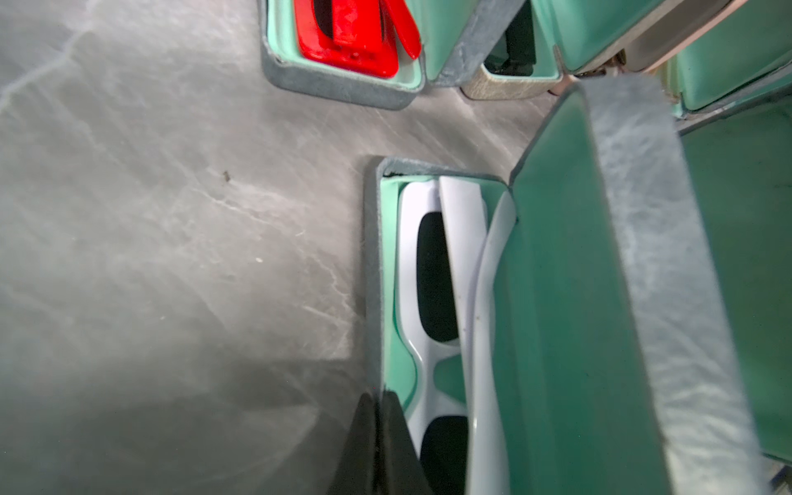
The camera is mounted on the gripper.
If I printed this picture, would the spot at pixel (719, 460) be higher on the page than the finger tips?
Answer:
No.
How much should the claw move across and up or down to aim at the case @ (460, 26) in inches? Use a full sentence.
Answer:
The alignment correction needed for the case @ (460, 26) in the gripper's own frame is 0.9 inches right and 4.2 inches up.
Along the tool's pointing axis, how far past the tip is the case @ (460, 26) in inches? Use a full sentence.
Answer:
Along the tool axis, the case @ (460, 26) sits beyond the tool tip by 2.0 inches.
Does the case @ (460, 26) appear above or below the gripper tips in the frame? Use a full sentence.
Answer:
The case @ (460, 26) appears above the gripper tips in the frame.
